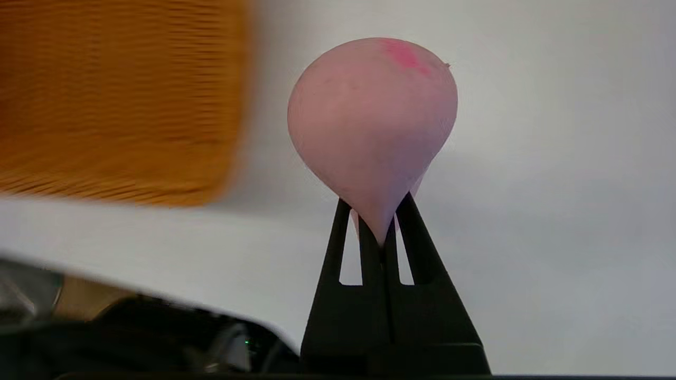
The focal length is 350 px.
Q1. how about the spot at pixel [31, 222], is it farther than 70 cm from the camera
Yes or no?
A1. No

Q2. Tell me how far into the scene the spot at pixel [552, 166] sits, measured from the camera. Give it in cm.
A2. The camera is 24.5 cm from the spot at pixel [552, 166].

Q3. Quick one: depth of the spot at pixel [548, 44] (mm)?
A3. It's roughly 236 mm from the lens.

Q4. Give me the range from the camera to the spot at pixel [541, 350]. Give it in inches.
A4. Its depth is about 10.2 in.

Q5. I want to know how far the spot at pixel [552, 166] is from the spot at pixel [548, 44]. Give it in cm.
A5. 9.0 cm or so.

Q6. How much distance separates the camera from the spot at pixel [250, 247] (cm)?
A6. It's 27.5 cm away.

